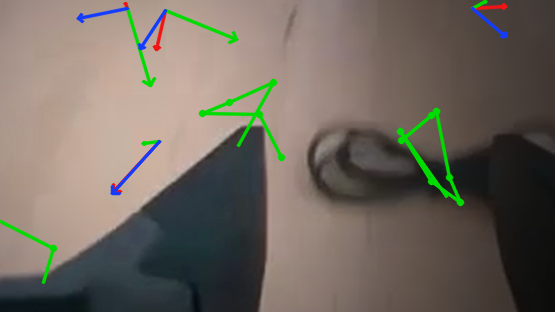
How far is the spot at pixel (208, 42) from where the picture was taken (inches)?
14.0 inches
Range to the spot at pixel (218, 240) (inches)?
3.0 inches
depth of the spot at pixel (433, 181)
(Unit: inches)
12.8 inches
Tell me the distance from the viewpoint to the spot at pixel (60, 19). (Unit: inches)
13.5 inches
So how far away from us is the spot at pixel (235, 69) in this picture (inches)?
13.7 inches
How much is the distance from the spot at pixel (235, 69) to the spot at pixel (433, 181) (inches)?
4.5 inches
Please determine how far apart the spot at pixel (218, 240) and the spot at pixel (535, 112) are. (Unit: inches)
13.3 inches
